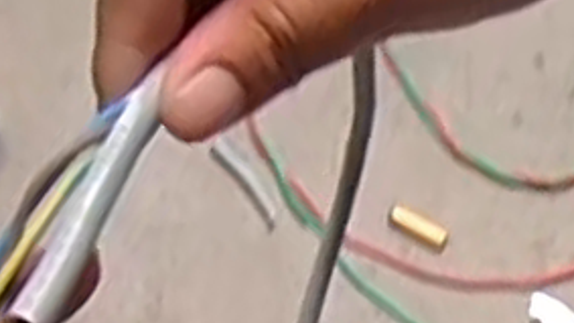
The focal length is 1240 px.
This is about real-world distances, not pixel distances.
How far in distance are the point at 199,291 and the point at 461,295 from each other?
0.140 metres

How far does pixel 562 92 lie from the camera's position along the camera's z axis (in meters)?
0.690

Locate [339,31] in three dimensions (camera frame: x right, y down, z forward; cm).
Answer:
(1.0, -2.6, 24.7)

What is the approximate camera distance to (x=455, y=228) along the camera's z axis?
2.199ft

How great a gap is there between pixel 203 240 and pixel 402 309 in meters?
0.115

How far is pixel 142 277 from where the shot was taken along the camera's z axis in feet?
2.199

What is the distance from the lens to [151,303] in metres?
0.663

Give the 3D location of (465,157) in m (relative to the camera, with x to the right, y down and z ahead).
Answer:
(0.099, -0.002, 0.685)

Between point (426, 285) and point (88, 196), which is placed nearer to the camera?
point (88, 196)

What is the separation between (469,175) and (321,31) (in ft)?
1.462

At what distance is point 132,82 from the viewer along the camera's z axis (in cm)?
24.9

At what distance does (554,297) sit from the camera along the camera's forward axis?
649 mm

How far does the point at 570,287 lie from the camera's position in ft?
2.153

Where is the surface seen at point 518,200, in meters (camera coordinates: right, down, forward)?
(0.126, 0.021, 0.676)

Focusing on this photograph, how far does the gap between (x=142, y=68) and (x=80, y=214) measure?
0.035 metres

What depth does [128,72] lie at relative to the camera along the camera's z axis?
0.249 m

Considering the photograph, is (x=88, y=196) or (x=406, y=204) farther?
(x=406, y=204)

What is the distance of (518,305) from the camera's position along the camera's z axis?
65.4 cm

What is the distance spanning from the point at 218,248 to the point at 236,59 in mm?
433

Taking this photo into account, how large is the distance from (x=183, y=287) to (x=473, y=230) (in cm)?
15.9
